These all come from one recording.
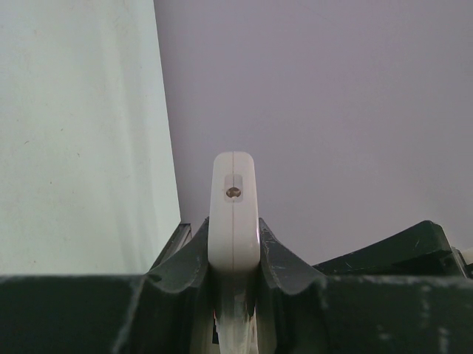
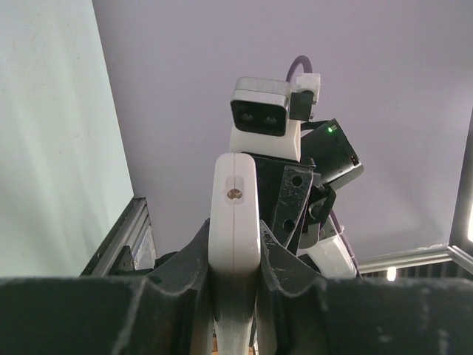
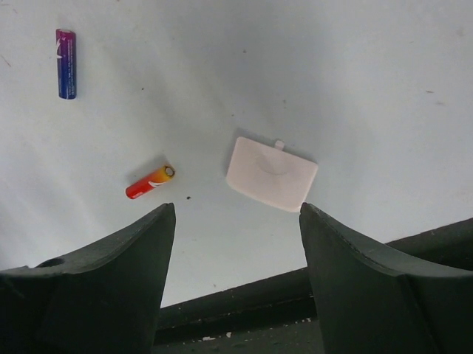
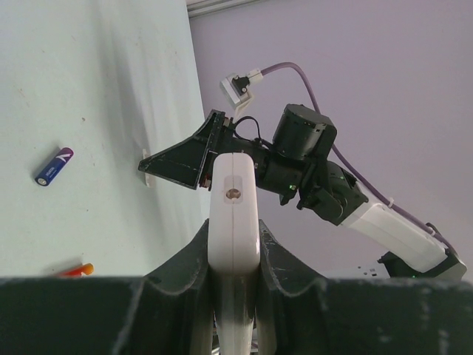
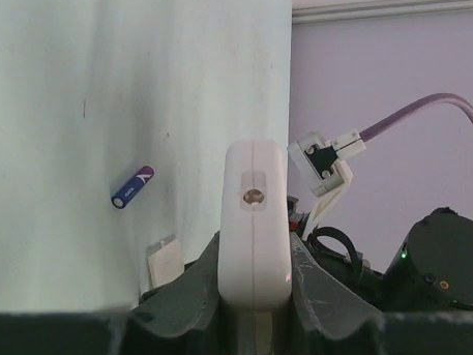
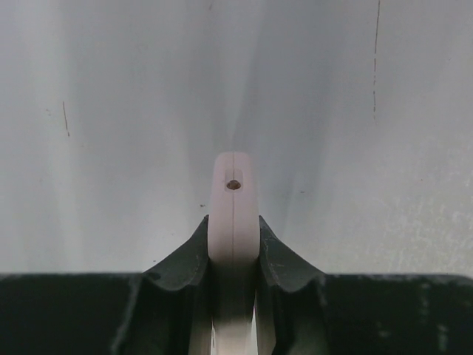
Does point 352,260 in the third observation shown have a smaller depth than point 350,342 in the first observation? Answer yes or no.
No.
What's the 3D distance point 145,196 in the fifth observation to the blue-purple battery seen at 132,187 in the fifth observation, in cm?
3
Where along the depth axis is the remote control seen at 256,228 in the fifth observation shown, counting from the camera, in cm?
10
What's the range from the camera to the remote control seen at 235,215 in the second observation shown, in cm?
10
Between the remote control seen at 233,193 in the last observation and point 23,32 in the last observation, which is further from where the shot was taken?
point 23,32 in the last observation
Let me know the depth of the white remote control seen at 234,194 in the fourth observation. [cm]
11
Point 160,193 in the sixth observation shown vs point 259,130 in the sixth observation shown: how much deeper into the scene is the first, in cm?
4
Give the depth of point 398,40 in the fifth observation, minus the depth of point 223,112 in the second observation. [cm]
18
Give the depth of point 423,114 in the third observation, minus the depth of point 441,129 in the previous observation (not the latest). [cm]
-68
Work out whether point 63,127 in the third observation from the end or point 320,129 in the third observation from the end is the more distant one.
point 320,129 in the third observation from the end
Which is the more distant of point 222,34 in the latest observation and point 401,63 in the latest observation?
point 222,34 in the latest observation
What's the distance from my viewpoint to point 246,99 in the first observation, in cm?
71
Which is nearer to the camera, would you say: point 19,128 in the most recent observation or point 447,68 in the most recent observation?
point 447,68 in the most recent observation
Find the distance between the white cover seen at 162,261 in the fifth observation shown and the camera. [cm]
33
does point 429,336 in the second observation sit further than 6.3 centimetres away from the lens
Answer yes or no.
No.
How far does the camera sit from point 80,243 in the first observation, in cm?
29
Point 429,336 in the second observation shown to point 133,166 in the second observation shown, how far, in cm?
75
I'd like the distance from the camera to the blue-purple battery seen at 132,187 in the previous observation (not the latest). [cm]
27
